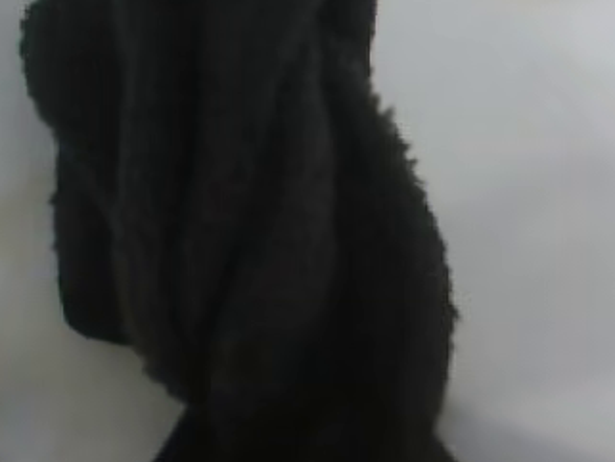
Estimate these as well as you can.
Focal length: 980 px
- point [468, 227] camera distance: 12.6 cm
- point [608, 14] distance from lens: 12.6 cm
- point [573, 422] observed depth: 12.3 cm
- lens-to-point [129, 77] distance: 10.5 cm
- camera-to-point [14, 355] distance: 13.4 cm
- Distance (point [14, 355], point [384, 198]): 5.9 cm
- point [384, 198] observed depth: 10.6 cm
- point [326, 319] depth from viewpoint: 10.5 cm
